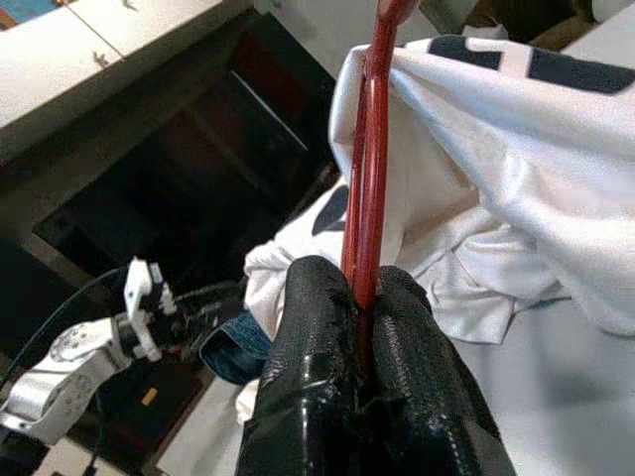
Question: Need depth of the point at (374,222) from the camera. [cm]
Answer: 8.1 centimetres

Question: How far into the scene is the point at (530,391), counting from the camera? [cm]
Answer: 23.1 centimetres

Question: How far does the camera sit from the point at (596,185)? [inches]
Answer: 7.1 inches

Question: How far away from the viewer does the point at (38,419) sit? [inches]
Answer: 14.5 inches

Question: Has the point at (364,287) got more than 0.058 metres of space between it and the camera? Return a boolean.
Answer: True

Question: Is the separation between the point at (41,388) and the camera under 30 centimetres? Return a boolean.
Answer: False

